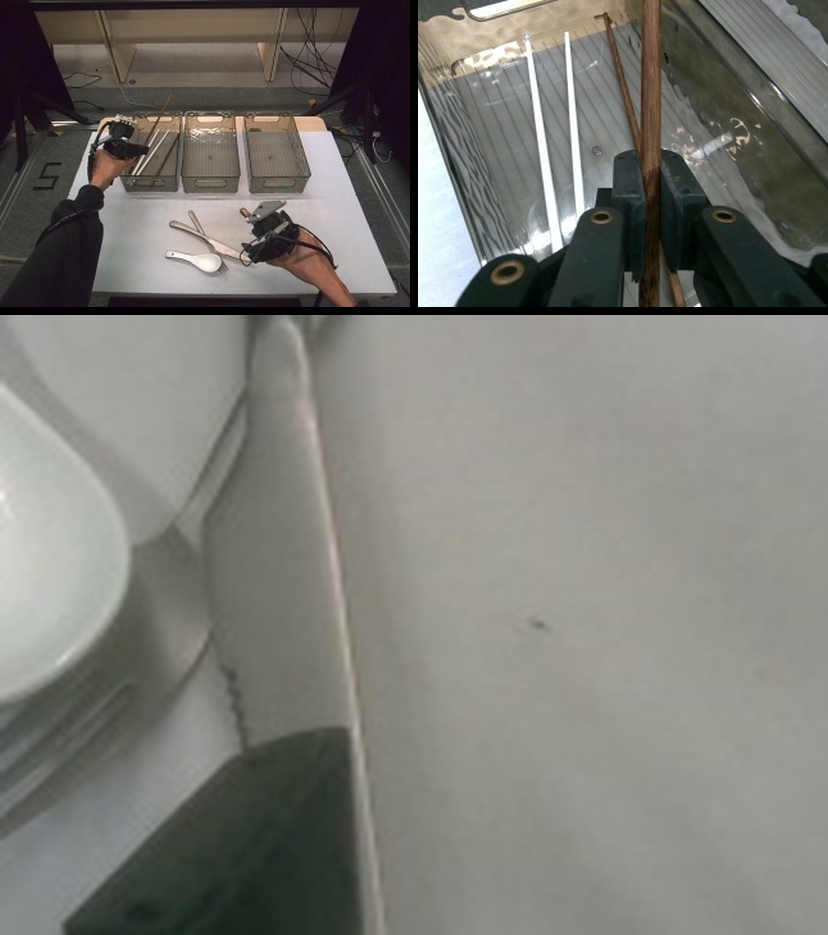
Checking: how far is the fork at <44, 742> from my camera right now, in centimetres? 16.8 cm
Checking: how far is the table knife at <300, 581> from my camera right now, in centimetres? 16.6 cm
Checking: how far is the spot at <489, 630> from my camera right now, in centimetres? 17.9 cm
